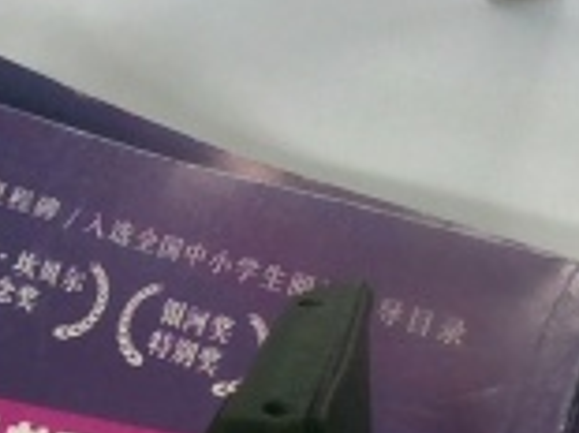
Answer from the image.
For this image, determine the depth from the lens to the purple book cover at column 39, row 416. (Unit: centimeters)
12.7 centimeters
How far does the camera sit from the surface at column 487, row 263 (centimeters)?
10.8 centimeters
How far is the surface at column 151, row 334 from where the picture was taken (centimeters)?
12.6 centimeters
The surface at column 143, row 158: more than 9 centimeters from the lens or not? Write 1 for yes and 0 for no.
1
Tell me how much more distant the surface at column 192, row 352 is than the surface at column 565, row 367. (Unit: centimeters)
2.5 centimeters
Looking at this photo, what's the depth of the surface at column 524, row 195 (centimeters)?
14.4 centimeters
